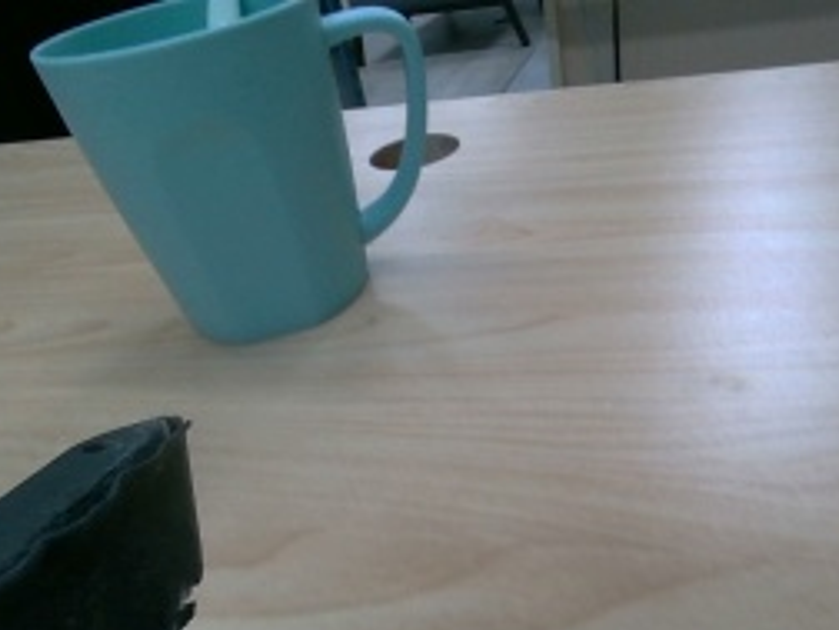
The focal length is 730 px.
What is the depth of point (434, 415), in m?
0.21
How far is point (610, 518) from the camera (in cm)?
17.3
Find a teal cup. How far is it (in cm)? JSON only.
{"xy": [194, 101], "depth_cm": 20.1}
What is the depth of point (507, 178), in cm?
34.0
